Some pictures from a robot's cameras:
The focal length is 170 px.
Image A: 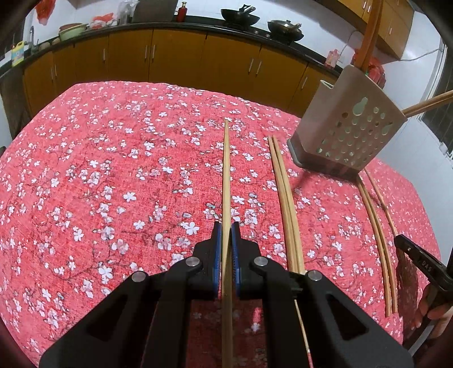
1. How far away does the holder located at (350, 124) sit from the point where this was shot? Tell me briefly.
The holder located at (350, 124) sits 153 mm from the camera.
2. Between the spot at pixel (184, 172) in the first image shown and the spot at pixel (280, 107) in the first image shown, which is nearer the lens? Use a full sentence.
The nearer to the camera, of the spot at pixel (280, 107) in the first image shown and the spot at pixel (184, 172) in the first image shown, is the spot at pixel (184, 172) in the first image shown.
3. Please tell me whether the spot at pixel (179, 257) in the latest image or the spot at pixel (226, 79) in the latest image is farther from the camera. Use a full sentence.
Between the spot at pixel (226, 79) in the latest image and the spot at pixel (179, 257) in the latest image, the one that lies farther from the camera is the spot at pixel (226, 79) in the latest image.
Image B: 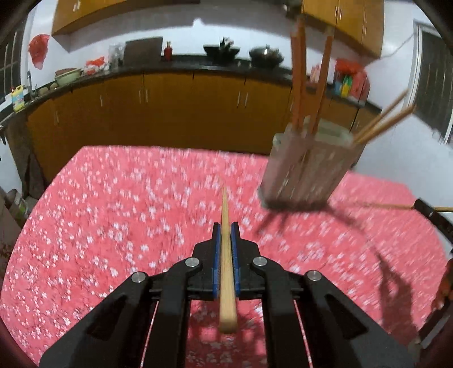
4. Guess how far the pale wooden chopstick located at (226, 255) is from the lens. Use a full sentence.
From the viewpoint of this photo, the pale wooden chopstick located at (226, 255) is 94 mm away.
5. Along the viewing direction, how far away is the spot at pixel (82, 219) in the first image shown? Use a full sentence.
The spot at pixel (82, 219) in the first image shown sits 101 mm from the camera.
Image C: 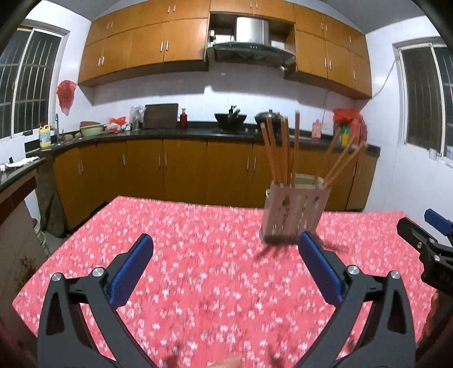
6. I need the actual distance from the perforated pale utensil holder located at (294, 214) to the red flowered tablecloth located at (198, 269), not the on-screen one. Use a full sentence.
distance from the perforated pale utensil holder located at (294, 214) to the red flowered tablecloth located at (198, 269) is roughly 217 mm
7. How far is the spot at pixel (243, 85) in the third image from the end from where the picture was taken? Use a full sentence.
The spot at pixel (243, 85) in the third image from the end appears at a camera distance of 1143 mm.
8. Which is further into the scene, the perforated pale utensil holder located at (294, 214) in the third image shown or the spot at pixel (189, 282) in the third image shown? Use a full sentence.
Looking at the perforated pale utensil holder located at (294, 214) in the third image shown and the spot at pixel (189, 282) in the third image shown, the one further back is the perforated pale utensil holder located at (294, 214) in the third image shown.
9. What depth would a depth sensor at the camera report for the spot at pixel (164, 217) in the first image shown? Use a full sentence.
The photo places the spot at pixel (164, 217) in the first image shown at a depth of 125 mm.
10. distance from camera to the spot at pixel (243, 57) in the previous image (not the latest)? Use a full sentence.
The distance from the camera to the spot at pixel (243, 57) in the previous image (not the latest) is 1415 mm.
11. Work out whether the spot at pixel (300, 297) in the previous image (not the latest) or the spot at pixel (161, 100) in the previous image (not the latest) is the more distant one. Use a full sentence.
Of the pair the spot at pixel (300, 297) in the previous image (not the latest) and the spot at pixel (161, 100) in the previous image (not the latest), the one farther out is the spot at pixel (161, 100) in the previous image (not the latest).
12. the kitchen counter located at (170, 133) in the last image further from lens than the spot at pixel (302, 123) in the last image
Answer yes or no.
No.
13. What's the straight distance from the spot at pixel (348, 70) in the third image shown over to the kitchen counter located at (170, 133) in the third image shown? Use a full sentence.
The distance of the spot at pixel (348, 70) in the third image shown from the kitchen counter located at (170, 133) in the third image shown is about 2074 mm.
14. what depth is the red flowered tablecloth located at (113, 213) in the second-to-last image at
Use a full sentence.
The distance from the camera to the red flowered tablecloth located at (113, 213) in the second-to-last image is 229 mm.
